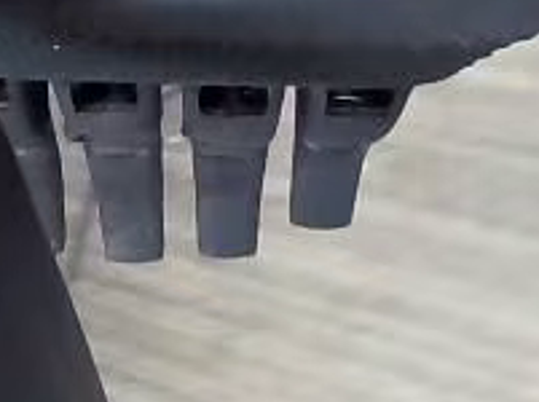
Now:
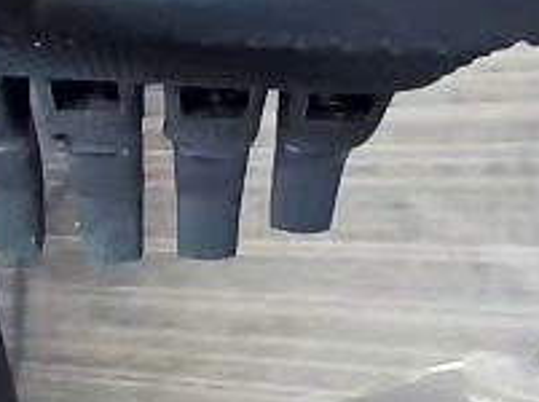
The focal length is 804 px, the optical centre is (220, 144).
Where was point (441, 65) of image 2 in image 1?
on the gripper
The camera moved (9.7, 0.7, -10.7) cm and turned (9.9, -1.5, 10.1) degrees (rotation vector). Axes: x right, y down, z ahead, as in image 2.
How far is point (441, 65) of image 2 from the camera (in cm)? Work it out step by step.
In image 1: it moves with the camera, so can't triangulate
Estimated depth ~ 8.7 cm
